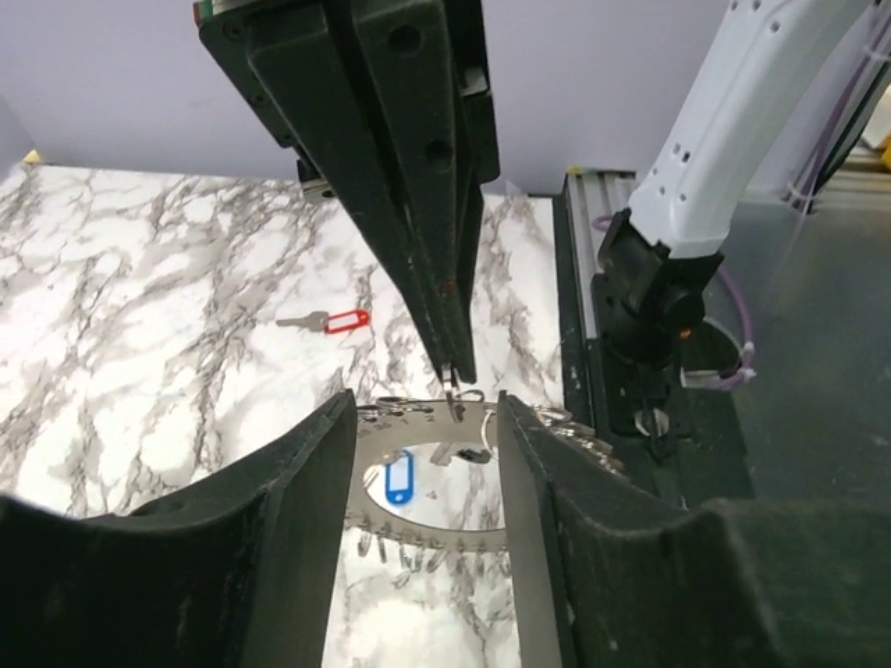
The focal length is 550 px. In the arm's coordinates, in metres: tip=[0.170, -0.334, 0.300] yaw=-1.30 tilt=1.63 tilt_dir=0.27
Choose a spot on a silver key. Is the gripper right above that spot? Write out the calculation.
Silver key: at (316, 319)
Spot straight below the gripper: (441, 665)
Offset right in the picture ≈ -0.128 m
Offset up in the picture ≈ 0.304 m
Picture right, in the arm's axes = (cos(yaw), sin(yaw)) = (cos(-1.30), sin(-1.30)) = (0.267, -0.964)
Picture up, in the arm's axes = (-sin(yaw), cos(yaw)) = (0.964, 0.267)
Move = offset right · picture right + offset up · picture up = -0.128 · (0.267, -0.964) + 0.304 · (0.964, 0.267) = (0.259, 0.205) m
New position = tip + move = (0.170, -0.334) + (0.259, 0.205) = (0.429, -0.129) m
Distance to move = √(0.259² + 0.205²) = 0.330 m
Lined up (within 0.02 m)? 0.330 ≥ 0.02, so no
